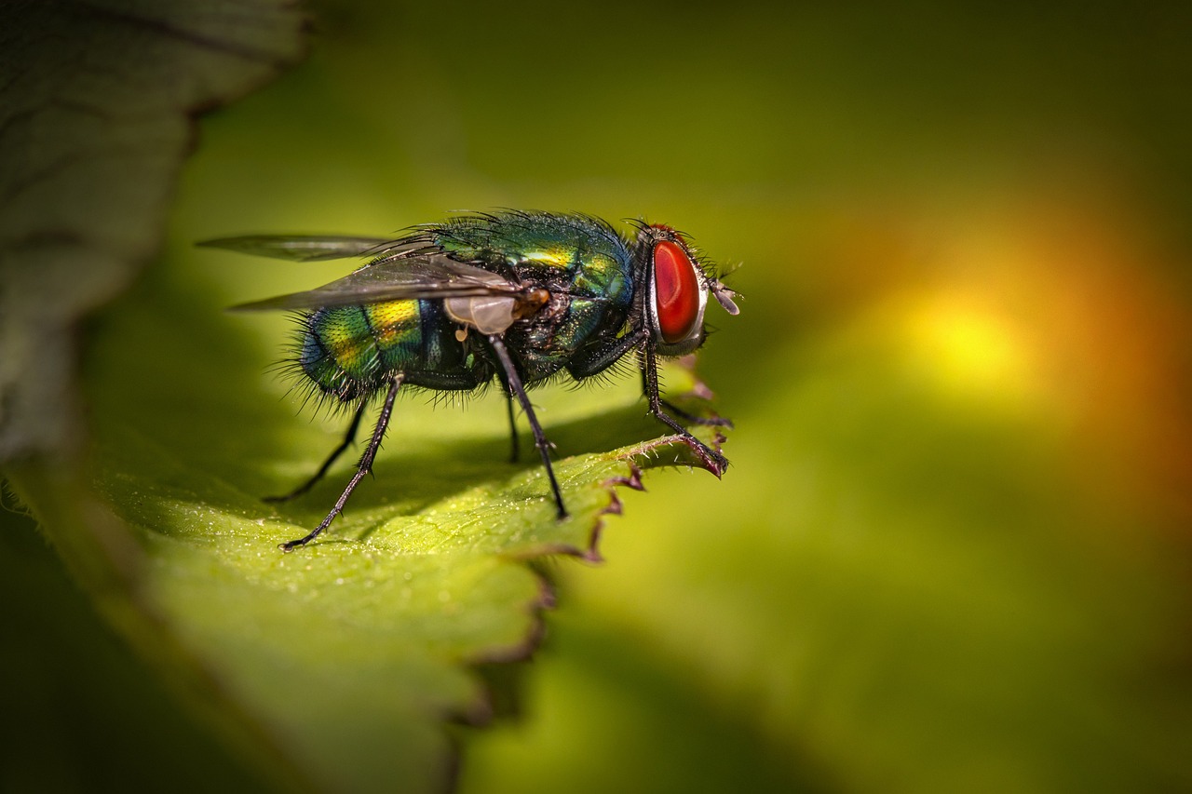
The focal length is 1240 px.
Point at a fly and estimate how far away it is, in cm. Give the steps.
Pixel: (490, 316)
Edges: (237, 306), (733, 297)
Size in pixels = √((733 - 237)² + (306 - 297)²) = 496 px
Actual size ≈ 1.1 cm
Distance from the camera = focal length · actual size / size in pixels = 1240 · 1.1 / 496 = 2.8 cm
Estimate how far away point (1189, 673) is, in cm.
2.3
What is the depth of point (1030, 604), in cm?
2.4
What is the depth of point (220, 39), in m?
0.025
